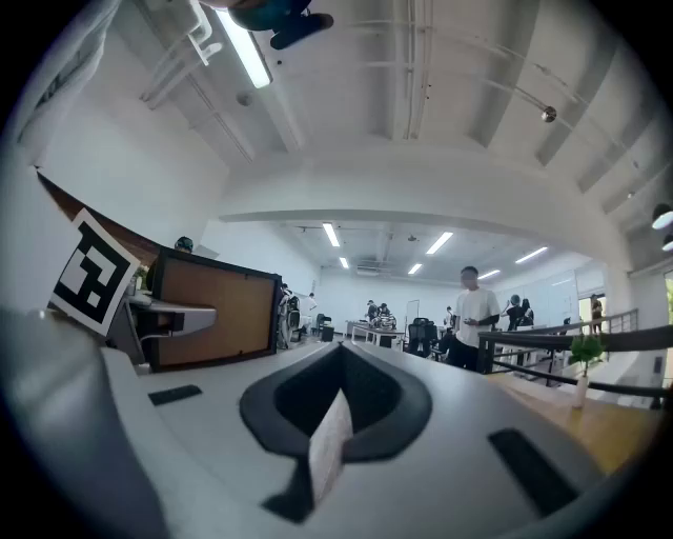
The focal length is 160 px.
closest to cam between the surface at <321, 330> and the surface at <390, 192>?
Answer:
The surface at <390, 192> is closer.
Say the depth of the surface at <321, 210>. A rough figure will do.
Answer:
Estimated at 1.7 metres.
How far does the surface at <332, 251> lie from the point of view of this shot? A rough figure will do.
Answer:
It's about 5.5 metres away.
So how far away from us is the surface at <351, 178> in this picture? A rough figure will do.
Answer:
1.8 metres from the camera.
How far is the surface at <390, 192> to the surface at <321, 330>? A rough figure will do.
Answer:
Close to 4.8 metres.
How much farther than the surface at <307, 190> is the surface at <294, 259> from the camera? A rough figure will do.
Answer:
The gap is 2.7 metres.
